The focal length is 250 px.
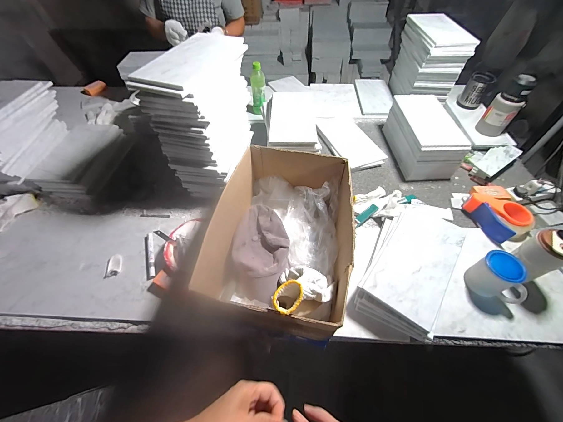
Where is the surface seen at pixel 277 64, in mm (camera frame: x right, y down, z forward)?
(-35, -1244, 2095)

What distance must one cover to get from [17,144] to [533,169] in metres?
1.842

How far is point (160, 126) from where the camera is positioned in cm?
64.2

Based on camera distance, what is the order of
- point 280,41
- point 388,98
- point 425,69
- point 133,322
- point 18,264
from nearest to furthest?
point 133,322 → point 18,264 → point 425,69 → point 388,98 → point 280,41

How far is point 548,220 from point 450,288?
18.57 inches

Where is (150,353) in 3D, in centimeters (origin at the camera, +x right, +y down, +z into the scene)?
(-36.5, 39.5, 68.4)

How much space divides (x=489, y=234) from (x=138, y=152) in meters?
1.250

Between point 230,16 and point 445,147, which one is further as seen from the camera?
point 230,16

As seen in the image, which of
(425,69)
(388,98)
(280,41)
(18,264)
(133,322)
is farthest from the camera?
(280,41)

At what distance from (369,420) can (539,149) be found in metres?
1.376

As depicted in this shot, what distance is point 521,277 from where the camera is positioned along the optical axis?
21.70 inches

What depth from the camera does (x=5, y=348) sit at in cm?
146.4

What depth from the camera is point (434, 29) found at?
95.5 centimetres

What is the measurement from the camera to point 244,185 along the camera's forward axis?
677mm

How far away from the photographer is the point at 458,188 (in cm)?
85.1

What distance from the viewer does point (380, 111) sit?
1.077 meters

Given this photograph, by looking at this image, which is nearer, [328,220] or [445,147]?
[328,220]

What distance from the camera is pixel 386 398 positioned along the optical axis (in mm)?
1214

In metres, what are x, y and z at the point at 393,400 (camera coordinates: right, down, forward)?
(0.547, 0.928, 1.202)

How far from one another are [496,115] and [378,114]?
42.5 centimetres

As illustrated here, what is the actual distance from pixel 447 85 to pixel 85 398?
1.601 m

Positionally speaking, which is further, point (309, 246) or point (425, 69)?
point (425, 69)

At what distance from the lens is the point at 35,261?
705 mm
